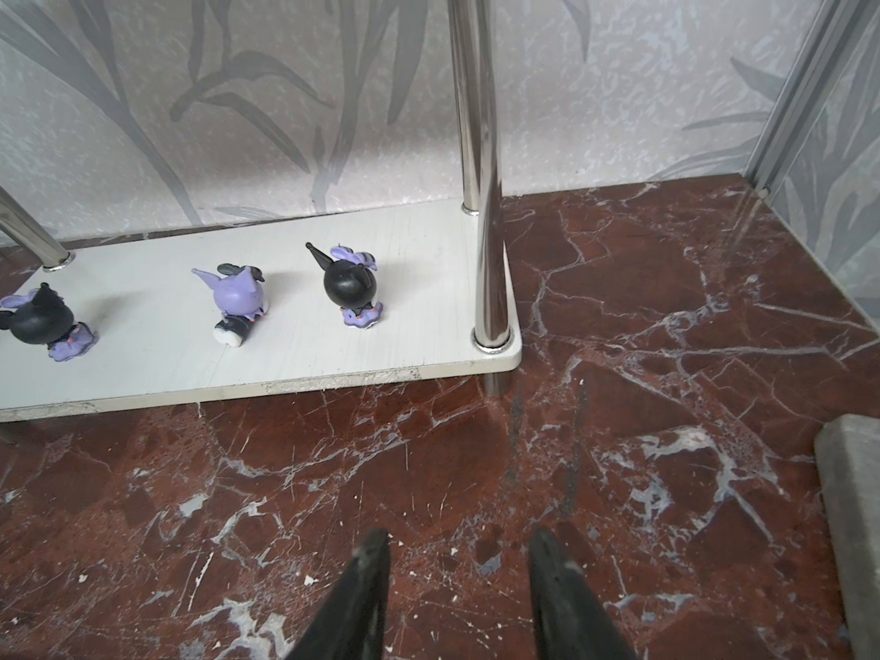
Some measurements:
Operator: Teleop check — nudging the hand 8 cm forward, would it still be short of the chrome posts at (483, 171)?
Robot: yes
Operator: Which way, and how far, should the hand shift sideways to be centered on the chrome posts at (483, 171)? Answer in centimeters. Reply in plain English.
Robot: Compared with the fingertips, the chrome posts at (483, 171) sit off to the side by 1.1 cm right.
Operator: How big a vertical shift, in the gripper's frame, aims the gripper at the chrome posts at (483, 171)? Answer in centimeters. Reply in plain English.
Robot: Looking through the wrist camera, the vertical separation between the gripper's forward line and the chrome posts at (483, 171) is 7.3 cm up.
